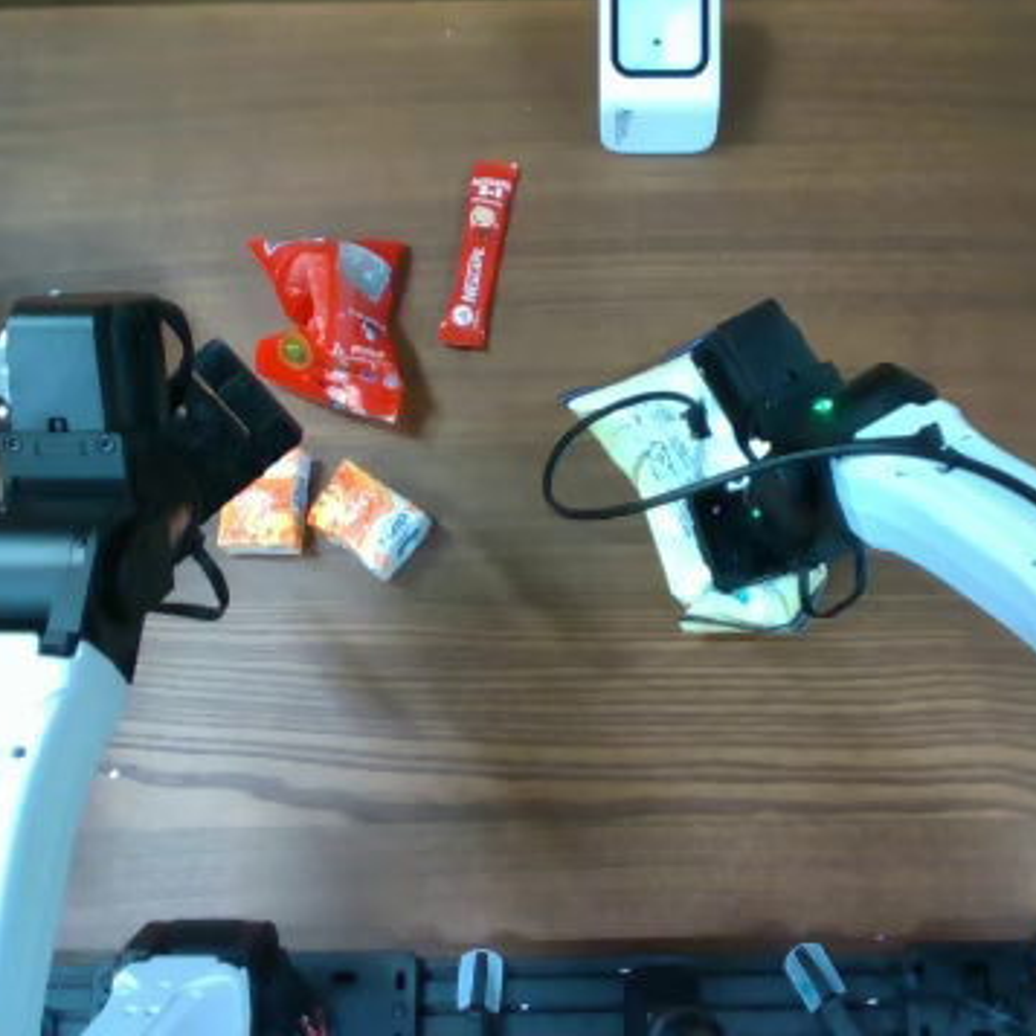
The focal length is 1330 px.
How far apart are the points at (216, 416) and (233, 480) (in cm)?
3.3
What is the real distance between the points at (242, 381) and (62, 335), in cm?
15.8
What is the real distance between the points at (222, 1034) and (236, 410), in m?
0.310
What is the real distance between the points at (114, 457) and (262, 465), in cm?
13.7
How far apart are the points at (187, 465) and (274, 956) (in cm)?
27.2
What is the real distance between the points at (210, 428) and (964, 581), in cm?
36.8
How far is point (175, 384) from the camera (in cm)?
64.9
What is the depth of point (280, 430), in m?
0.682
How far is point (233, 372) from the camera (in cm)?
67.8
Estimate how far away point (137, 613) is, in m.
0.503
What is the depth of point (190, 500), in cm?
61.5
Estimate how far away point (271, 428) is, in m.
0.681
